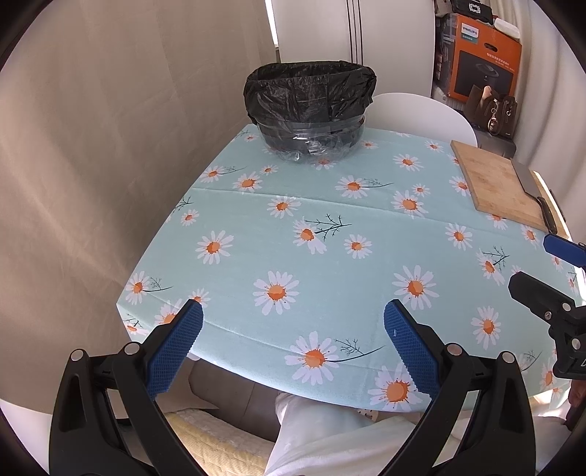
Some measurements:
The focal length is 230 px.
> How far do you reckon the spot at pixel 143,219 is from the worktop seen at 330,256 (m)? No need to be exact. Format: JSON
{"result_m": 0.54}
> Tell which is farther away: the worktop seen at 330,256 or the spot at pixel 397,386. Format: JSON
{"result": "worktop seen at 330,256"}
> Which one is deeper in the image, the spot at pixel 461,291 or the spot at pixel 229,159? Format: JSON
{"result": "spot at pixel 229,159"}
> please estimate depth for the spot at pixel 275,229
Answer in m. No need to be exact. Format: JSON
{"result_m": 0.35}
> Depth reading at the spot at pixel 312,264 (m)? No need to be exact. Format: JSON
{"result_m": 0.31}
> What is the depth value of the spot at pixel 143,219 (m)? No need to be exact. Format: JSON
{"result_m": 0.54}
